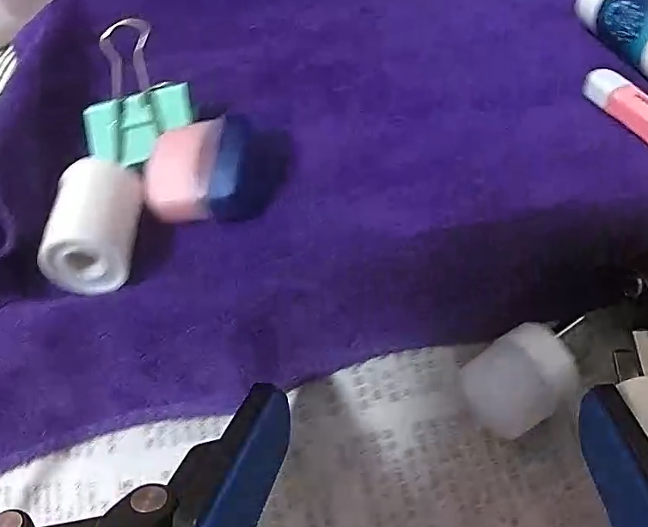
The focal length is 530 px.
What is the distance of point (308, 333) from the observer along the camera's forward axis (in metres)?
0.12

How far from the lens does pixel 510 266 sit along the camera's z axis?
4.55 inches

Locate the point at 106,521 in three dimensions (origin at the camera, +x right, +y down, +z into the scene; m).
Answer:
(-0.037, 0.040, 0.073)

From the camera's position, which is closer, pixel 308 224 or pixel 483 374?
pixel 483 374

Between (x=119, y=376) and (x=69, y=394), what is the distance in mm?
17

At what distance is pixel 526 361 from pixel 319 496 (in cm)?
6.0

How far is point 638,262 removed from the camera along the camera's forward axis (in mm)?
121

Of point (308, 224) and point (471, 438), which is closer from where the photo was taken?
point (471, 438)

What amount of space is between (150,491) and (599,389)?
0.09 m

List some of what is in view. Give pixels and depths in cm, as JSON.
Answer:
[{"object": "purple towel", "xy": [357, 142], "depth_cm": 18.3}, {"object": "mint binder clip", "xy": [138, 116], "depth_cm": 18.1}, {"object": "white tape roll", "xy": [88, 228], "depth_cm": 14.1}, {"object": "small white bottle", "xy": [521, 378], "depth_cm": 11.2}]

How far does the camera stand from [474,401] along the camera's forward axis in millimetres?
121

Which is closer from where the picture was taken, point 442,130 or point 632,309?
point 632,309

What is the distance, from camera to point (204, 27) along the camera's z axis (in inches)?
9.38

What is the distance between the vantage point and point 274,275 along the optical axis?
0.12m

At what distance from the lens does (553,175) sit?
0.17 meters

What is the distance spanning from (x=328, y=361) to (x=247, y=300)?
2.8cm

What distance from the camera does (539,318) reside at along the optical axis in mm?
130

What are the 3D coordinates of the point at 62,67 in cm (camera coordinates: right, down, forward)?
(-12.3, -8.5, 20.7)
